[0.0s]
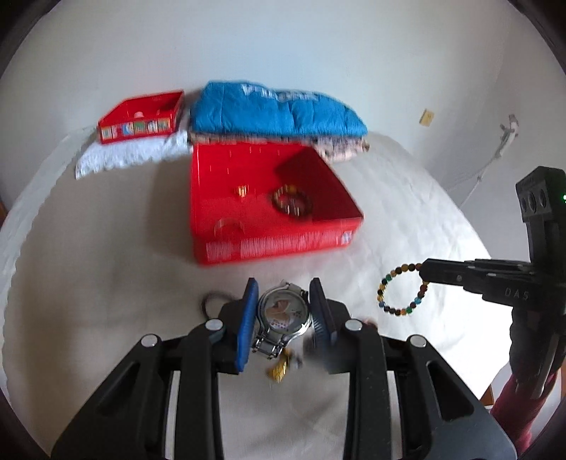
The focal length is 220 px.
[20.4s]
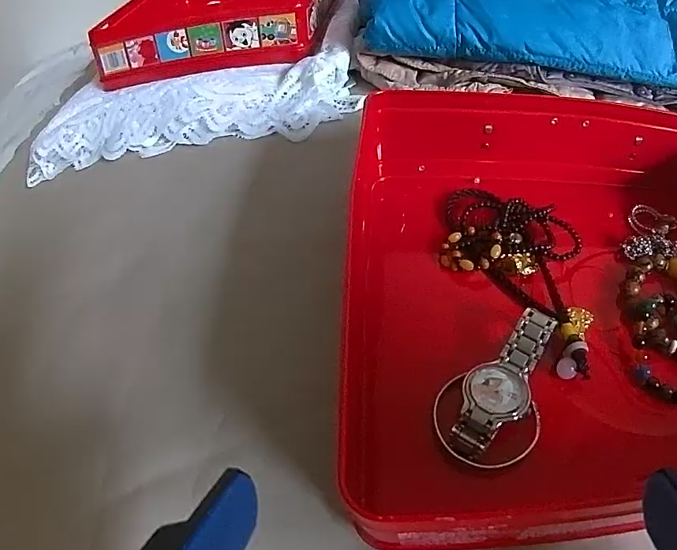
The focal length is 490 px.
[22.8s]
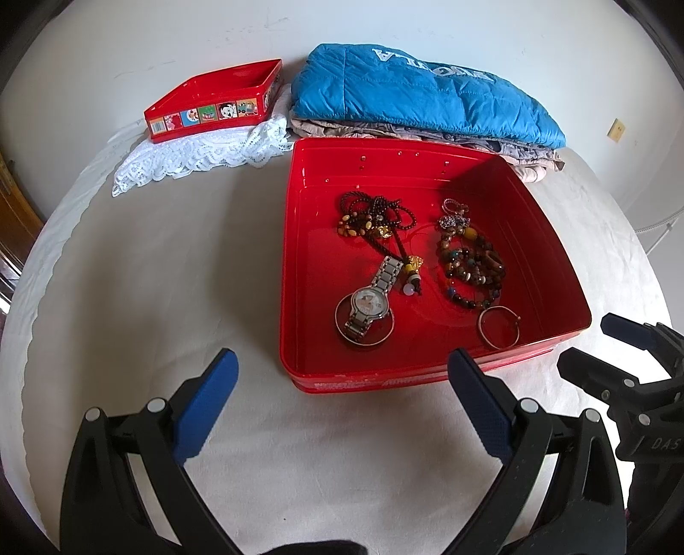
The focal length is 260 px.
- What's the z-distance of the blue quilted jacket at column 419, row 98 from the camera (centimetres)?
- It's 29.3 centimetres away.
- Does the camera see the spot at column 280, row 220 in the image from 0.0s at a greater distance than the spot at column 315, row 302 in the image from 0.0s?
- yes
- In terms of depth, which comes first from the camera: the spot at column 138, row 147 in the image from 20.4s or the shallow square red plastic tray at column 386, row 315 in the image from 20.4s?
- The shallow square red plastic tray at column 386, row 315 in the image from 20.4s is closest.
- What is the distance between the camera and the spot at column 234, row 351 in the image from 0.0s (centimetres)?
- About 6.8 centimetres.
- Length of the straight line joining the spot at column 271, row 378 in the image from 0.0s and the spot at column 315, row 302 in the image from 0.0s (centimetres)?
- Somewhere around 17.1 centimetres.
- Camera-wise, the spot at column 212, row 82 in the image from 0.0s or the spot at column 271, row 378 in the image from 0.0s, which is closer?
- The spot at column 271, row 378 in the image from 0.0s is nearer.
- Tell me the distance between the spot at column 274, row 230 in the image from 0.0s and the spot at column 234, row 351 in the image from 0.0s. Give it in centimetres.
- Just about 20.6 centimetres.
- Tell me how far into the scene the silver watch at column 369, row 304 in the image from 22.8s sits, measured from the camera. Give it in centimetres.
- About 20.4 centimetres.
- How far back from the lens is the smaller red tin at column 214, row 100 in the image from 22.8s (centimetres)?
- It's 30.3 centimetres away.
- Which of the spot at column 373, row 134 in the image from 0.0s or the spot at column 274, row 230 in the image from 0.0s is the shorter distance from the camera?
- It looks like the spot at column 274, row 230 in the image from 0.0s is nearer.
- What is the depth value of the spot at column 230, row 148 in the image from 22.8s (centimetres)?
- About 31.7 centimetres from the camera.
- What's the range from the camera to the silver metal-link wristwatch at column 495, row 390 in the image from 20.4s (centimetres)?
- Looks like 19.7 centimetres.
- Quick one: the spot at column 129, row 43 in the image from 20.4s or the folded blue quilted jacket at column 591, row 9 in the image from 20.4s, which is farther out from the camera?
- Farther: the spot at column 129, row 43 in the image from 20.4s
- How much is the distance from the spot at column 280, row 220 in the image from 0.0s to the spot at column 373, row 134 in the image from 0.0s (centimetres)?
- About 75.1 centimetres.
